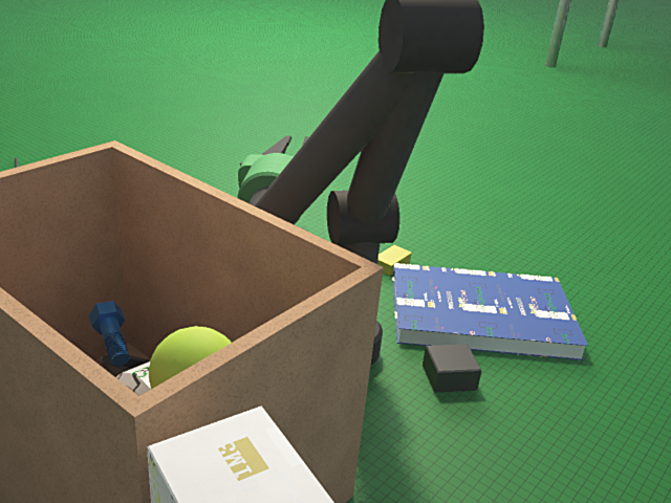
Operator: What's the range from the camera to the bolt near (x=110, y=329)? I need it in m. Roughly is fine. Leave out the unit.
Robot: 0.58
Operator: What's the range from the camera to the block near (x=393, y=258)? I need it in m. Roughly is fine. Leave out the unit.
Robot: 0.89
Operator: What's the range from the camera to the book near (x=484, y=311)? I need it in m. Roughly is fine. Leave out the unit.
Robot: 0.79
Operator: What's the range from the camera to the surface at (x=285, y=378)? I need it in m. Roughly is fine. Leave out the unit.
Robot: 0.42
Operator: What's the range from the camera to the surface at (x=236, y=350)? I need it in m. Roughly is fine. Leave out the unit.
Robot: 0.37
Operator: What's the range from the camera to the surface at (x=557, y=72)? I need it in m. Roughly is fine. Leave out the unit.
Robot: 1.84
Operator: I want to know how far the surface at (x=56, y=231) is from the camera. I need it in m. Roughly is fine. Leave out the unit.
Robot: 0.59
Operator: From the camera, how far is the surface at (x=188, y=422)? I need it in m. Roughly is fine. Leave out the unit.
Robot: 0.36
